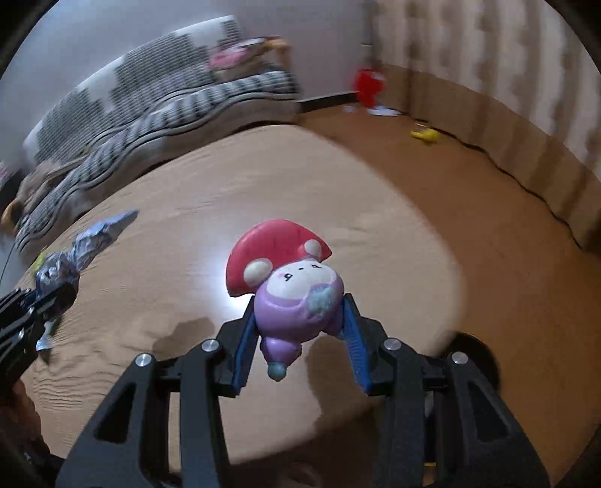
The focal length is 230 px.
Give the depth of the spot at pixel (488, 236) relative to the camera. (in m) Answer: The depth is 0.715m.
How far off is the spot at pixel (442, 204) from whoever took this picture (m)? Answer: Roughly 0.852m.
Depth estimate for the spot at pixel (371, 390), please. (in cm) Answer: It's 6.2cm away.
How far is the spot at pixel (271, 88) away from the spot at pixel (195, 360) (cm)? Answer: Looks like 95.0cm.
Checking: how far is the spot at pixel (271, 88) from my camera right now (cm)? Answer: It's about 74.5cm away.
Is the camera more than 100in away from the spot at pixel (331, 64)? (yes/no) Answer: No.
